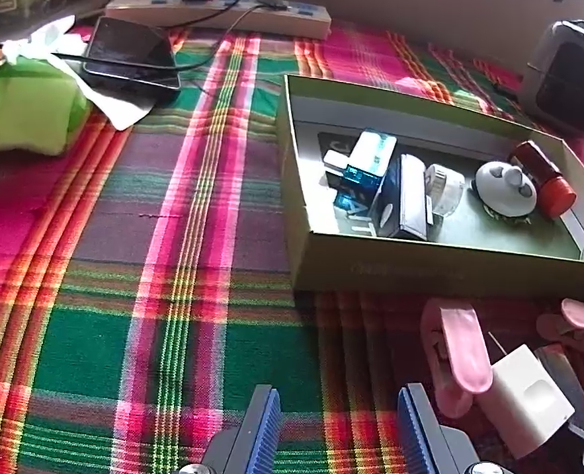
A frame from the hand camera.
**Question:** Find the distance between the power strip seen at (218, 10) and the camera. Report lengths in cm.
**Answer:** 39.0 centimeters

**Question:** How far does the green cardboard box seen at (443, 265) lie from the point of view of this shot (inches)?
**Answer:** 6.5 inches

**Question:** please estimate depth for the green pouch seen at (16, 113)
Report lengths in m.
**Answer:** 0.185 meters

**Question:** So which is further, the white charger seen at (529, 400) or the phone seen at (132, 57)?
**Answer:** the phone

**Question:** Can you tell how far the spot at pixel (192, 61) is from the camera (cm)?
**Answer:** 32.4 centimeters

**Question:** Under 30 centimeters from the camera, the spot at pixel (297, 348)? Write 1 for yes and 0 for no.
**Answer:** 1

